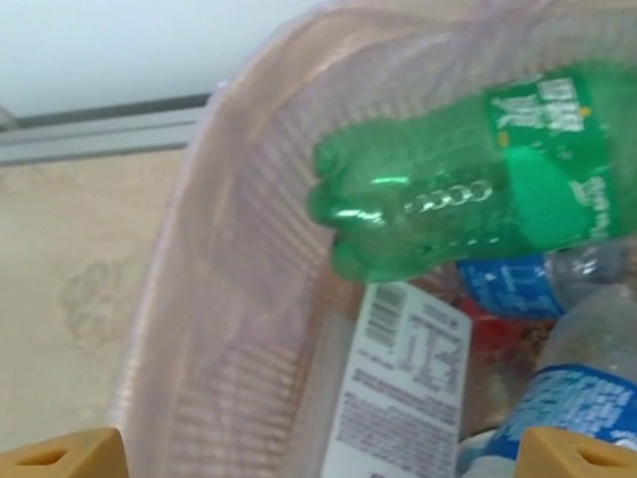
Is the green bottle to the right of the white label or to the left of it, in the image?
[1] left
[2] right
2
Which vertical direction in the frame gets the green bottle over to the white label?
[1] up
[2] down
2
